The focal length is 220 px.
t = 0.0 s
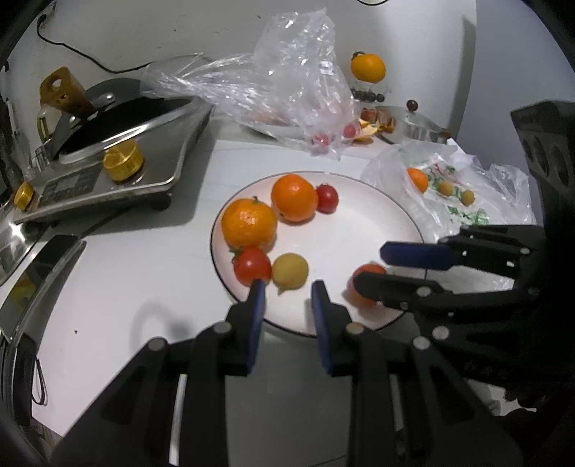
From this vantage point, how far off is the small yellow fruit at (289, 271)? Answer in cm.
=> The camera sees the small yellow fruit at (289, 271) at a depth of 14.6 centimeters.
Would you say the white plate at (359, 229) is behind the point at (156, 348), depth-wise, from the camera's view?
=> yes
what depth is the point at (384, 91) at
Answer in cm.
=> The distance between the camera and the point at (384, 91) comes out to 47.8 centimeters.
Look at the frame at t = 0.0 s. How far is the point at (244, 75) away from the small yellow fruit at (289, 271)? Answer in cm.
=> A straight line from the point at (244, 75) to the small yellow fruit at (289, 271) would be 37.7 centimeters long.
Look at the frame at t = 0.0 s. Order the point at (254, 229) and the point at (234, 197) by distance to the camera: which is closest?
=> Checking the point at (254, 229) against the point at (234, 197), the one with less depth is the point at (254, 229).
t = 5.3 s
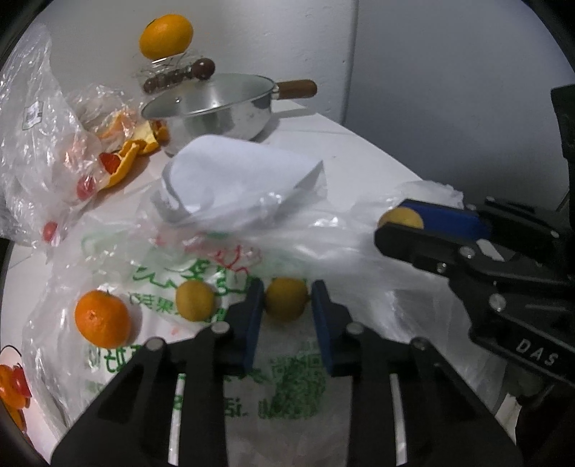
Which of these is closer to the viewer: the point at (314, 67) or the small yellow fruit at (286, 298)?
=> In this photo, of the point at (314, 67) and the small yellow fruit at (286, 298), the one closer to the camera is the small yellow fruit at (286, 298).
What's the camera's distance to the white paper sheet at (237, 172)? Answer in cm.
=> The picture puts the white paper sheet at (237, 172) at a depth of 10.6 centimeters.
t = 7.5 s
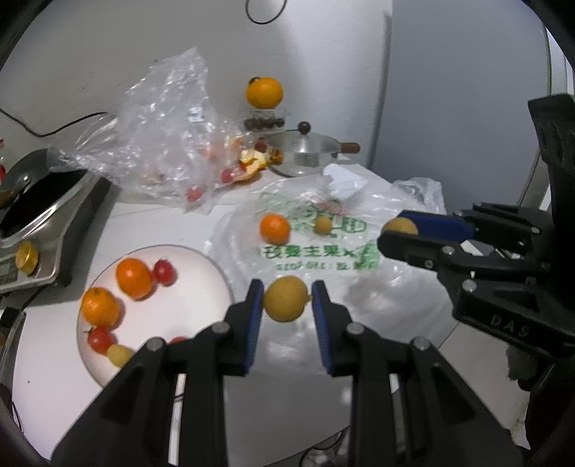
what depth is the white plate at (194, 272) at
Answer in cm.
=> The camera sees the white plate at (194, 272) at a depth of 22.5 centimeters.
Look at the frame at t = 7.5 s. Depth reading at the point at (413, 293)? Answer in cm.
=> The camera is separated from the point at (413, 293) by 22.5 centimeters.
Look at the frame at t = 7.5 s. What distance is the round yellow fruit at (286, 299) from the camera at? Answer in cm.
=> In camera coordinates, the round yellow fruit at (286, 299) has a depth of 11.3 centimeters.
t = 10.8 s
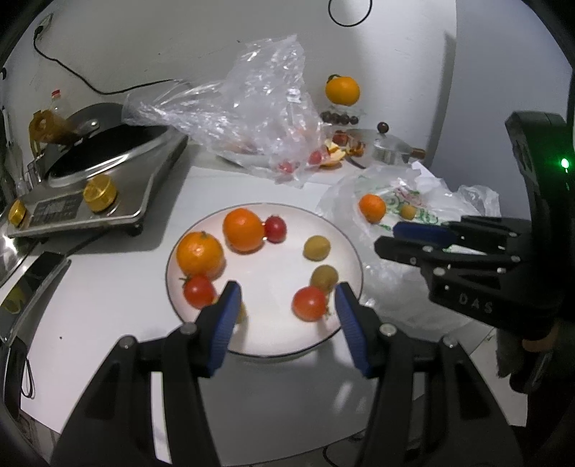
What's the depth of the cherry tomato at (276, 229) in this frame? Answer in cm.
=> The camera is separated from the cherry tomato at (276, 229) by 23.5 centimeters.
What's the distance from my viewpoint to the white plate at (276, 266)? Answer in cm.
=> Looking through the camera, the white plate at (276, 266) is about 22.1 centimeters away.
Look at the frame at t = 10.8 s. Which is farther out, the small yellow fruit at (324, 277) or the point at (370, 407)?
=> From the camera's viewpoint, the farther of the small yellow fruit at (324, 277) and the point at (370, 407) is the small yellow fruit at (324, 277).
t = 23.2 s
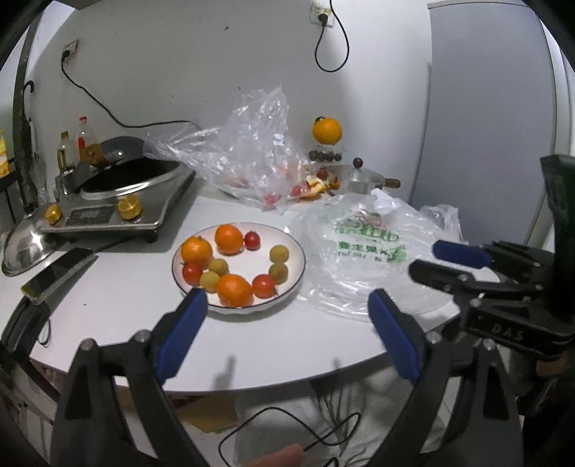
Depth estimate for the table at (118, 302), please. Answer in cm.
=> The table at (118, 302) is at a depth of 22.3 centimeters.
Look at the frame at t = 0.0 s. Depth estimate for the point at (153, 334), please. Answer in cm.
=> Relative to the camera, the point at (153, 334) sits at a depth of 13.1 centimeters.
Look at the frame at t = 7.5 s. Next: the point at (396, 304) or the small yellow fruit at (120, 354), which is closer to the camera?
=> Of the two, the point at (396, 304) and the small yellow fruit at (120, 354), the one nearest the camera is the small yellow fruit at (120, 354).
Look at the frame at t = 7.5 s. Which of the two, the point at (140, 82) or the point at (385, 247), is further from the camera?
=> Between the point at (140, 82) and the point at (385, 247), the object deeper in the scene is the point at (140, 82).
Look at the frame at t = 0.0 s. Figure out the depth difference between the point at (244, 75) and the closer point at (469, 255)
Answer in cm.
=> The extra depth of the point at (244, 75) over the point at (469, 255) is 22.1 centimeters.
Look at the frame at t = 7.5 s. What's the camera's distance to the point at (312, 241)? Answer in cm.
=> The distance between the lens and the point at (312, 241) is 29.9 centimeters.
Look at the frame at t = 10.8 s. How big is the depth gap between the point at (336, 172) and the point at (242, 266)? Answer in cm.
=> Seen from the camera, the point at (336, 172) lies further off than the point at (242, 266) by about 21.9 centimeters.
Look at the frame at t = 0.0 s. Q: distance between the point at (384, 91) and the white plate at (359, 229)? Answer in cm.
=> The white plate at (359, 229) lies at a distance from the point at (384, 91) of about 51.7 centimeters.
